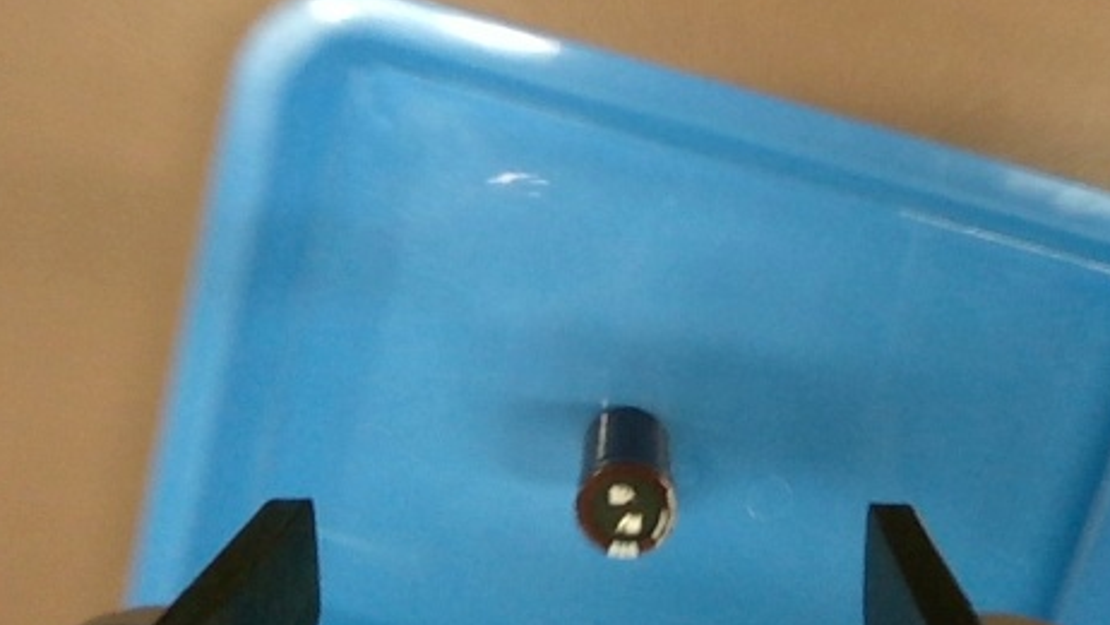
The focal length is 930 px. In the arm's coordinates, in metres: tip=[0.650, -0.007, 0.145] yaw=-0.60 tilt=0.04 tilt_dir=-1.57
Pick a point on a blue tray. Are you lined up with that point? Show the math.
Blue tray: at (484, 229)
Where the gripper would land: (608, 338)
Gap right in the image ≈ -0.038 m
Gap up in the image ≈ 0.038 m
Image right, in the arm's axes = (cos(yaw), sin(yaw)) = (cos(-0.60), sin(-0.60)) = (0.825, -0.565)
Image up, in the arm's axes = (-sin(yaw), cos(yaw)) = (0.565, 0.825)
Move = gap right × image right + gap up × image up = -0.038 × (0.825, -0.565) + 0.038 × (0.565, 0.825) = (-0.010, 0.053) m
Target = tip + move = (0.650, -0.007) + (-0.010, 0.053) = (0.640, 0.046) m
Length of the move = √((-0.010)² + 0.053²) = 0.054 m
Lined up (within 0.02 m)? 0.054 ≥ 0.02, so no
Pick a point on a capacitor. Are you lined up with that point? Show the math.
Capacitor: at (628, 506)
Where the gripper would land: (608, 338)
Gap right in the image ≈ 0.006 m
Gap up in the image ≈ -0.037 m
Image right, in the arm's axes = (cos(yaw), sin(yaw)) = (cos(-0.60), sin(-0.60)) = (0.825, -0.565)
Image up, in the arm's axes = (-sin(yaw), cos(yaw)) = (0.565, 0.825)
Move = gap right × image right + gap up × image up = 0.006 × (0.825, -0.565) + (-0.037) × (0.565, 0.825) = (-0.016, -0.034) m
Target = tip + move = (0.650, -0.007) + (-0.016, -0.034) = (0.634, -0.041) m
Length of the move = √((-0.016)² + (-0.034)²) = 0.038 m
Lined up (within 0.02 m)? 0.038 ≥ 0.02, so no
